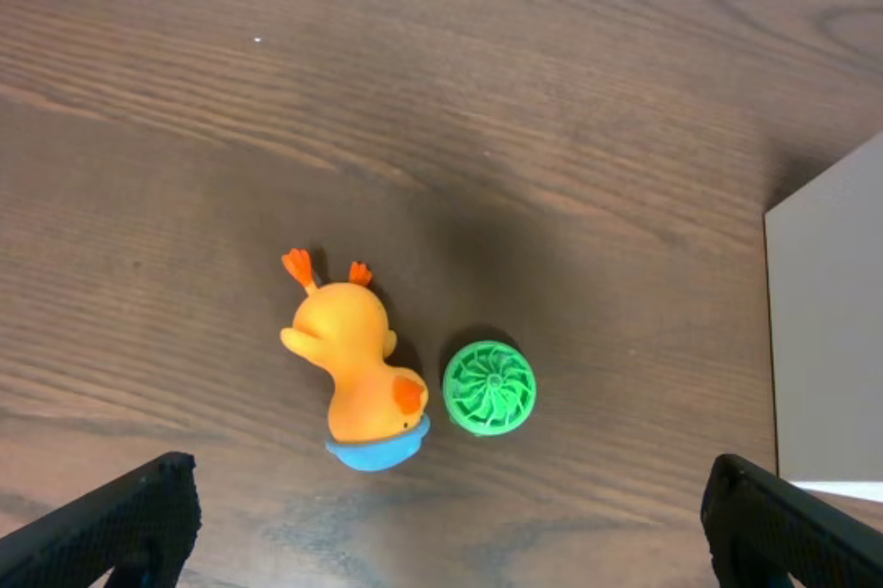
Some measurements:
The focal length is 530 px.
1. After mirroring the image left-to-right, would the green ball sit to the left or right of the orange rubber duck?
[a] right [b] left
[b]
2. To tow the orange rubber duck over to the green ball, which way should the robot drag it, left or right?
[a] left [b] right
[b]
